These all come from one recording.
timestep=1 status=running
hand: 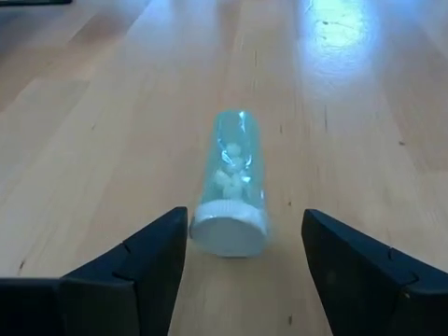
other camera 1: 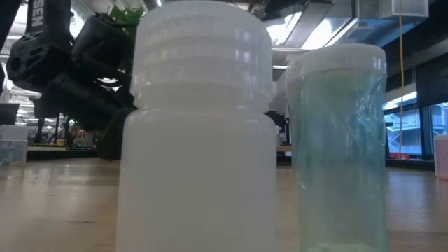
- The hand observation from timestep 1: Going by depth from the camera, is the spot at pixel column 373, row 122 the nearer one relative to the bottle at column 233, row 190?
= No
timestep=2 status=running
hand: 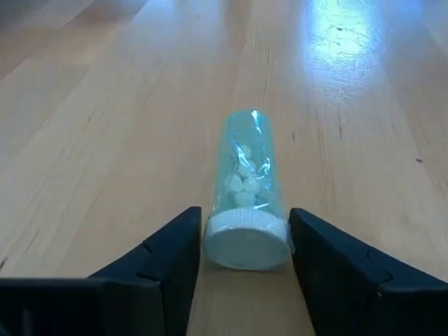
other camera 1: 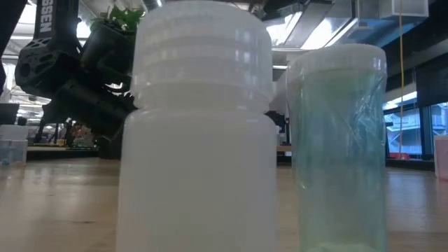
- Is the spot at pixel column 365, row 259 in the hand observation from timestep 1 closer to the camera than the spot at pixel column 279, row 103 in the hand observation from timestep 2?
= Yes
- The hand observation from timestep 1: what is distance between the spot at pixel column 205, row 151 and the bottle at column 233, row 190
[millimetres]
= 51
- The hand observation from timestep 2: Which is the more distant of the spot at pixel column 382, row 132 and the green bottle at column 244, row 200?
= spot at pixel column 382, row 132
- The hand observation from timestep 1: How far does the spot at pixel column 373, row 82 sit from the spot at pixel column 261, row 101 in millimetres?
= 71
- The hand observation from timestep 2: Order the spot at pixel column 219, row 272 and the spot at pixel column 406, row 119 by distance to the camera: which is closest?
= spot at pixel column 219, row 272
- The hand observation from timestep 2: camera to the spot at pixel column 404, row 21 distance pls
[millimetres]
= 258
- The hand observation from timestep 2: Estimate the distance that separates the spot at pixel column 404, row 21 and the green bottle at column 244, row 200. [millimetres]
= 258
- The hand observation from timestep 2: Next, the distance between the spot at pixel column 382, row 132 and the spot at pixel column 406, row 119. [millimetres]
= 21
